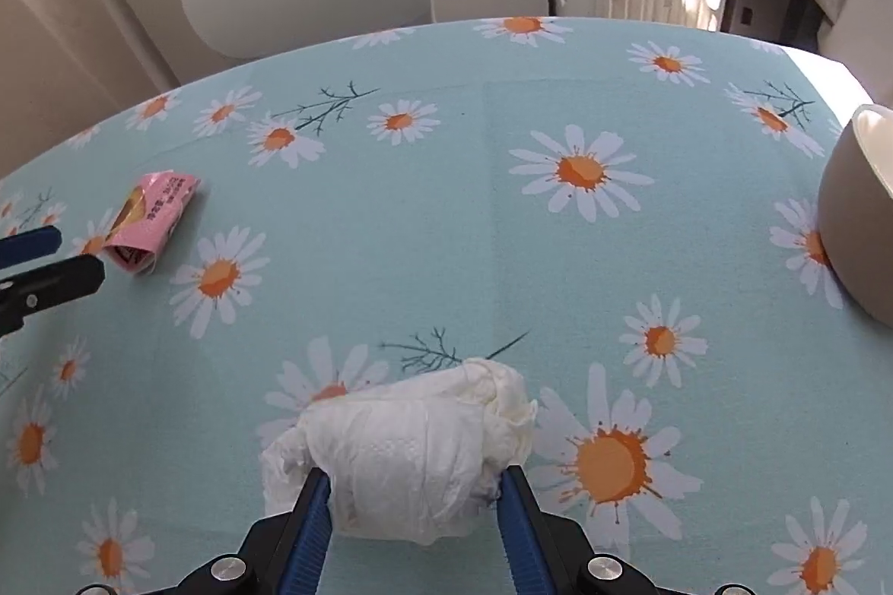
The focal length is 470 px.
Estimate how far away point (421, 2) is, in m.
0.545
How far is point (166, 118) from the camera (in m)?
0.304
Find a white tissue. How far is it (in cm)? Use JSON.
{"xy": [411, 456], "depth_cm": 11.1}
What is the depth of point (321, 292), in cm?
20.1
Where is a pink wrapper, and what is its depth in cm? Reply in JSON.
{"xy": [145, 223], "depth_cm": 21.7}
